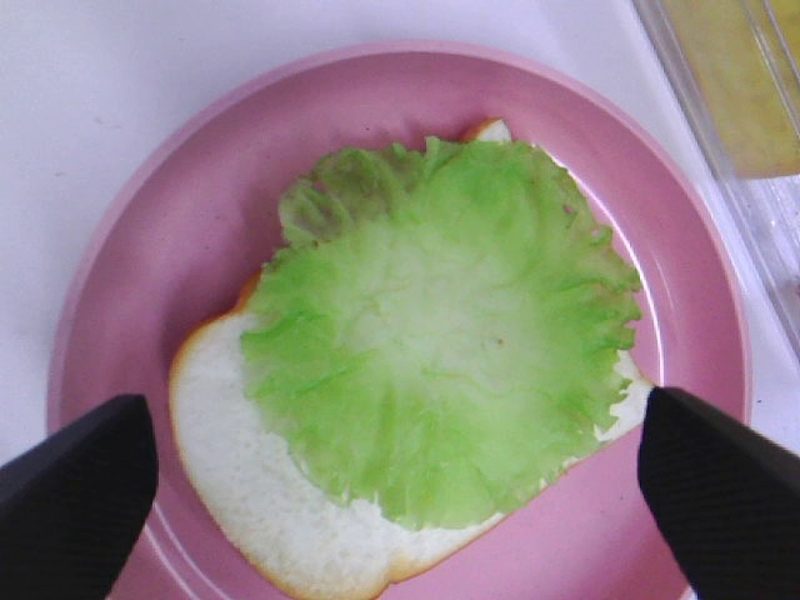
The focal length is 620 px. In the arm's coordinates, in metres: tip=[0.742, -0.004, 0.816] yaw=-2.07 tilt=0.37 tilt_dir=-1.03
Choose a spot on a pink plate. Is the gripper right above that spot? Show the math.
Pink plate: pixel (190, 228)
Spot straight below the gripper: (355, 376)
Error right in the image: about -0.046 m
Error up in the image: about 0.041 m
Image right, in the arm's axes = (cos(yaw), sin(yaw)) = (cos(-2.07), sin(-2.07)) = (-0.479, -0.878)
Image up, in the arm's axes = (-sin(yaw), cos(yaw)) = (0.878, -0.479)
Move = error right * image right + error up * image up = -0.046 * (-0.479, -0.878) + 0.041 * (0.878, -0.479) = (0.058, 0.021) m
Target = tip + move = (0.742, -0.004) + (0.058, 0.021) = (0.800, 0.017) m
Distance to move = sqrt(0.058^2 + 0.021^2) = 0.062 m
Lined up (within 0.02 m)? 0.062 >= 0.02, so no
